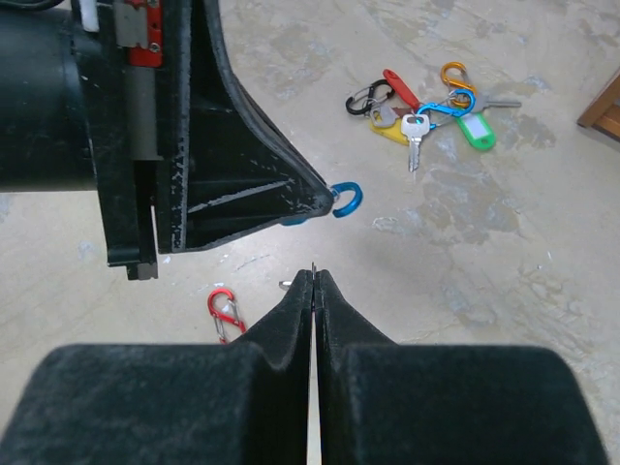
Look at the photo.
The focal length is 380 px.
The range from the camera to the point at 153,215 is 0.141 meters.
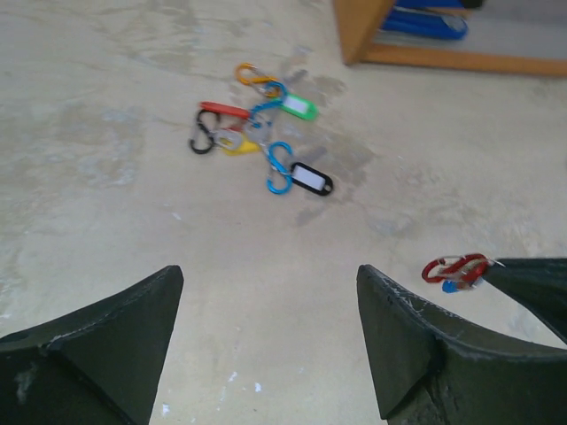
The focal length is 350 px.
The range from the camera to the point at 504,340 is 0.070 meters.
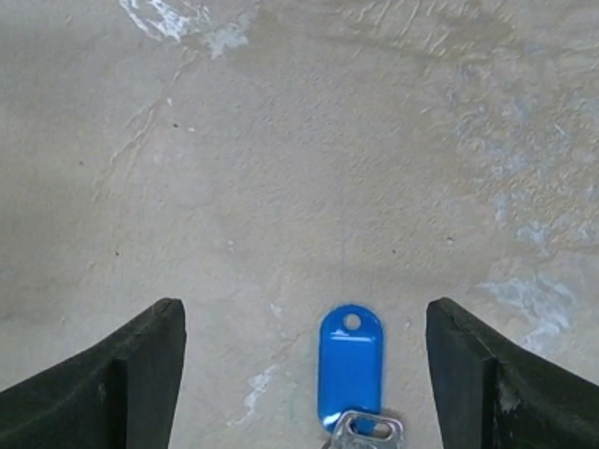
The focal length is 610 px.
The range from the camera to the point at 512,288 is 0.203 meters.
